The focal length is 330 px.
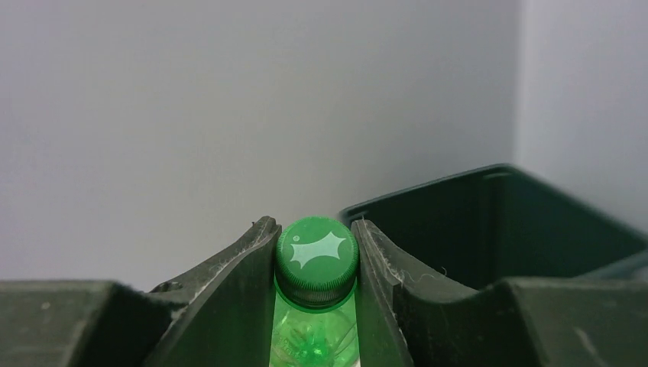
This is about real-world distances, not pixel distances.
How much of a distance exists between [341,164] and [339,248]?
56.1 centimetres

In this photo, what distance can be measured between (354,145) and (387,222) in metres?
0.17

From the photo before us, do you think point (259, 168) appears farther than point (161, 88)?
Yes

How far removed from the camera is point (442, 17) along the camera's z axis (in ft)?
1.84

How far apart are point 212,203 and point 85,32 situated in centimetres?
36.6

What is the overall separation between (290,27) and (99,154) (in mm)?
436

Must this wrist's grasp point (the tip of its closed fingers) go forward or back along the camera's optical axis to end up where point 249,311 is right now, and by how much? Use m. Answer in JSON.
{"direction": "back", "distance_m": 0.064}

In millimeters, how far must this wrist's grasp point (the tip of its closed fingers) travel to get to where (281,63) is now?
490

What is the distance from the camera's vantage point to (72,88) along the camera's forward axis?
0.58m

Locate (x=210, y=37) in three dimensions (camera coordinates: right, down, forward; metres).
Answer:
(-0.186, -0.244, 0.552)

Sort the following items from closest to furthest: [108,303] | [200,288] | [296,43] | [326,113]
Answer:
[108,303] → [200,288] → [296,43] → [326,113]

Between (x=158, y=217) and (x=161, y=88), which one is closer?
(x=161, y=88)

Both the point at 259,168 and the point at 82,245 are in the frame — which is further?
the point at 82,245

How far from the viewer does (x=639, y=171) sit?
42.7cm

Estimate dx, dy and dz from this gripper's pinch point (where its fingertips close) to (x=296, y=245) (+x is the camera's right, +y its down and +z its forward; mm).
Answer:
(-6, 3, -33)

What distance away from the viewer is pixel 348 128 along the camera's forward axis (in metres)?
0.64

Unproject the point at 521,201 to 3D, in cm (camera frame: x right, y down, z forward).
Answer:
(33.3, 3.1, 54.9)

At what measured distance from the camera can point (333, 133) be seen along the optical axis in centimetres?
64.3

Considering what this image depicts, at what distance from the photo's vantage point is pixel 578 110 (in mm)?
509

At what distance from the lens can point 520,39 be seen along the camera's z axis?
0.58 m

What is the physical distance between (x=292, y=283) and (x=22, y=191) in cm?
80.7

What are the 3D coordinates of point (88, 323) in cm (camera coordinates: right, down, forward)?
(-2.2, 1.3, 3.1)

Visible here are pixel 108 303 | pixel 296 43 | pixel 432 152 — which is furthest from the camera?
pixel 432 152

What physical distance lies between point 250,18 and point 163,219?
438mm

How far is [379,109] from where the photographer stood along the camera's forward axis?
0.63m

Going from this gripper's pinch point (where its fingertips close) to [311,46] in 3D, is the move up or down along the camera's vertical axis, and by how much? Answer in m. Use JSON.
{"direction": "up", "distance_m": 0.253}

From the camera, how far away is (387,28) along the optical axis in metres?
0.56
